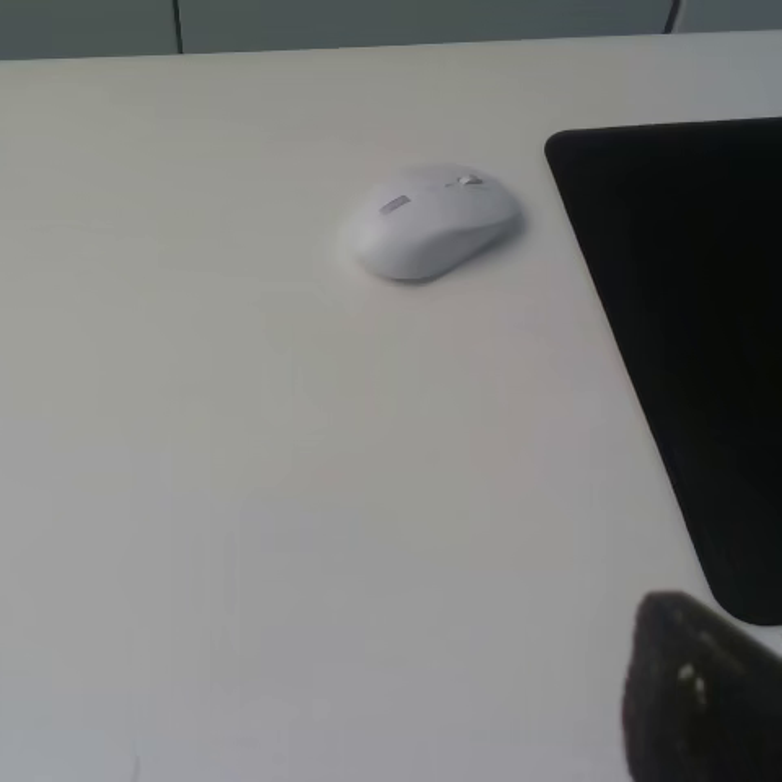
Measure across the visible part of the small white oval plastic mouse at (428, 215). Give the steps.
True size ≈ 6.5 cm
Edge pixels: (403, 171), (458, 266)
Size in the image = sqrt((458 - 403)^2 + (266 - 171)^2) = 110 px
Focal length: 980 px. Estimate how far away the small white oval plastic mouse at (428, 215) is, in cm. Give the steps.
Depth = focal length * true size / size in the image = 980 * 6.5 / 110 = 57.9 cm
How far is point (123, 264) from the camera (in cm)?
53.9
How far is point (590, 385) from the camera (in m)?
0.491
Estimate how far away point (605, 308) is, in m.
0.513
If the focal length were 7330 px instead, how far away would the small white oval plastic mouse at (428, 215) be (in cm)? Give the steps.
Depth = focal length * true size / size in the image = 7330 * 6.5 / 110 = 433.1 cm
